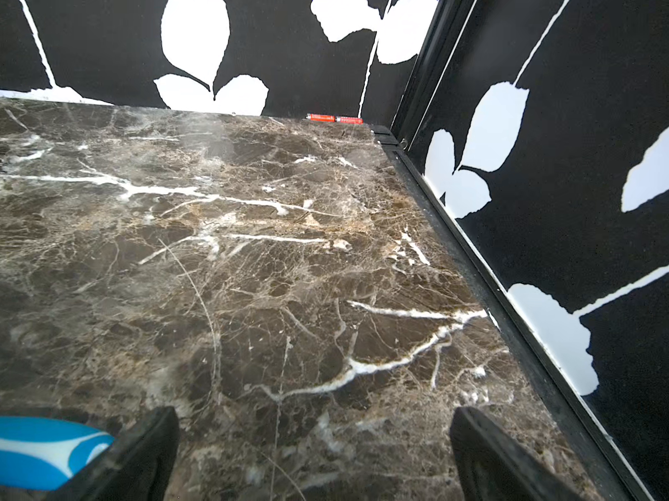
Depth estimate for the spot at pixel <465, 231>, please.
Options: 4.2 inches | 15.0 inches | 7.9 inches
15.0 inches
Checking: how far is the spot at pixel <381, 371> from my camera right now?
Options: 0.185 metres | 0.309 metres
0.185 metres
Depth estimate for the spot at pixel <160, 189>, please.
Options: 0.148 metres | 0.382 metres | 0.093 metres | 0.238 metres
0.238 metres
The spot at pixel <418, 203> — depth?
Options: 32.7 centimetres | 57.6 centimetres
32.7 centimetres
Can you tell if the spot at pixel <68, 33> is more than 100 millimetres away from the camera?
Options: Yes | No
Yes
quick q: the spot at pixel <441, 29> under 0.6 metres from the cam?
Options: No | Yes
Yes
